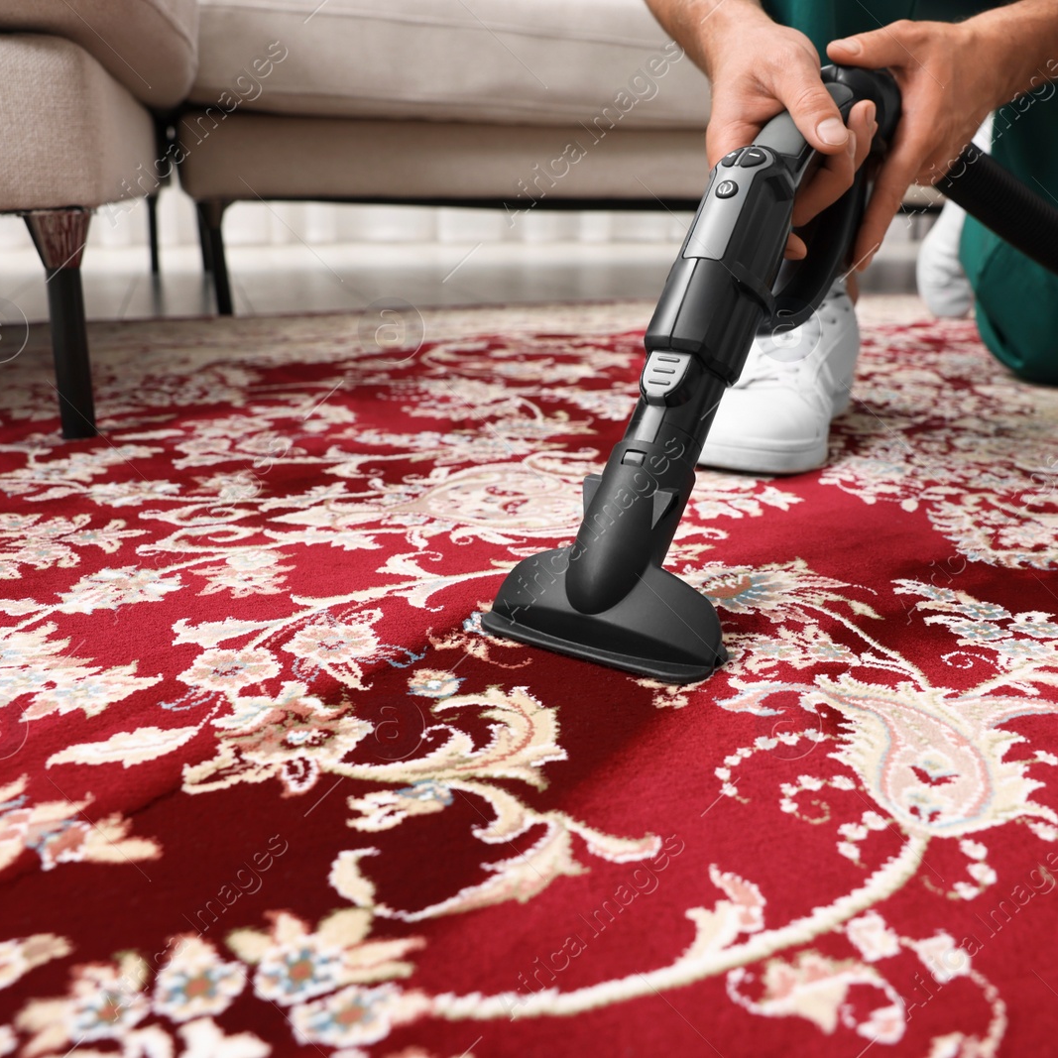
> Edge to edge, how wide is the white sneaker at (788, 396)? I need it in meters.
Around 0.094 m.
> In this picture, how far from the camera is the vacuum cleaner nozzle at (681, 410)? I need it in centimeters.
Around 70.9 cm.
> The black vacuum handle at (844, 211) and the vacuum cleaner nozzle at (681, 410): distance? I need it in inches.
Around 8.5 in.
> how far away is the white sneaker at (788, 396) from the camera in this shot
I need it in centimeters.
Around 111.0 cm.
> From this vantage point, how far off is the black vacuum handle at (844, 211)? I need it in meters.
Around 0.826 m.
